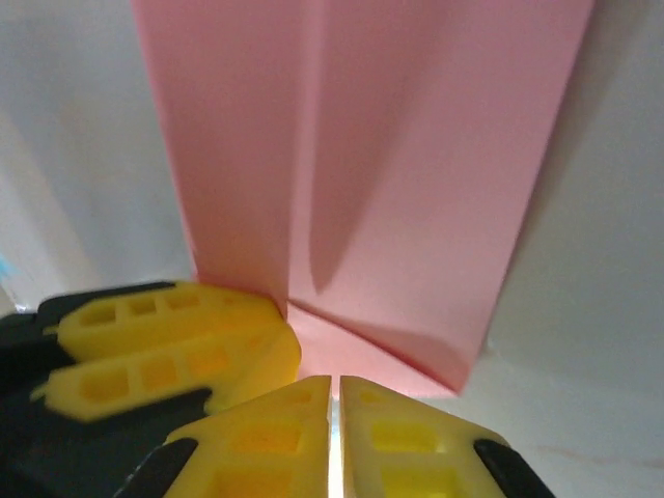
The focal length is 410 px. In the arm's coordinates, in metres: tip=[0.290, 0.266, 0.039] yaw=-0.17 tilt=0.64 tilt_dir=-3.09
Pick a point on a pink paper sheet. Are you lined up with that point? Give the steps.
Pink paper sheet: pixel (356, 142)
Where the gripper would land if it went straight down: (389, 332)
Offset right in the picture ≈ -0.013 m
Offset up in the picture ≈ 0.050 m
Picture right, in the arm's axes = (cos(yaw), sin(yaw)) = (cos(-0.17), sin(-0.17)) = (0.986, -0.169)
Picture up, in the arm's axes = (-sin(yaw), cos(yaw)) = (0.169, 0.986)
Move = offset right × picture right + offset up × picture up = -0.013 × (0.986, -0.169) + 0.050 × (0.169, 0.986) = (-0.004, 0.051) m
New position = tip + move = (0.290, 0.266) + (-0.004, 0.051) = (0.286, 0.317) m
Distance to move = √((-0.004)² + 0.051²) = 0.051 m
Lined up (within 0.02 m)? 0.051 ≥ 0.02, so no
